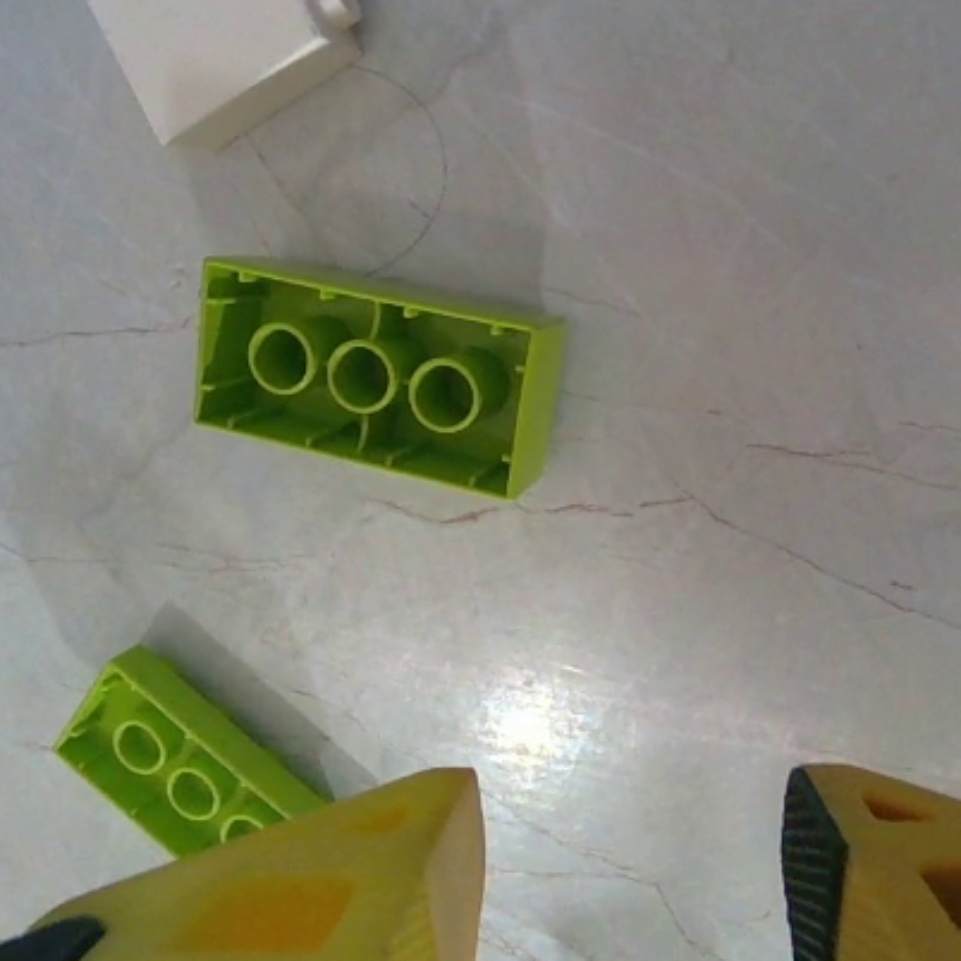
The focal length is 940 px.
Looking from the camera, where would a wedge on the white lego located at column 225, row 20 stop it from drifting sideways into the lime green lego located at column 405, row 378, left or right? right
Seen from the camera, does reaching the white lego located at column 225, row 20 from its left put the hand between the lime green lego located at column 405, row 378 and the white lego located at column 225, row 20? no
